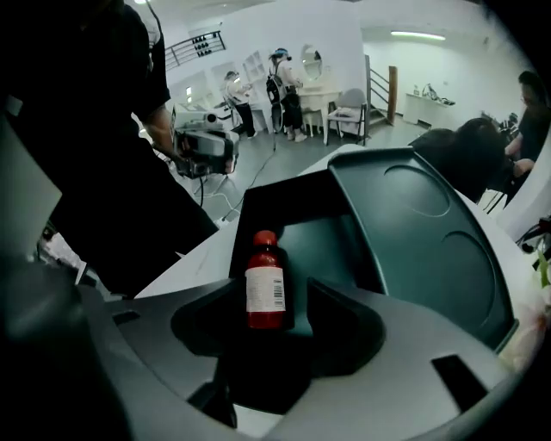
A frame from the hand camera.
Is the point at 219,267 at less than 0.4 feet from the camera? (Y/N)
N.
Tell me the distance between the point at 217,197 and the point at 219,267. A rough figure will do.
5 feet.
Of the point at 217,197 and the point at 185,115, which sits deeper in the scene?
The point at 217,197.
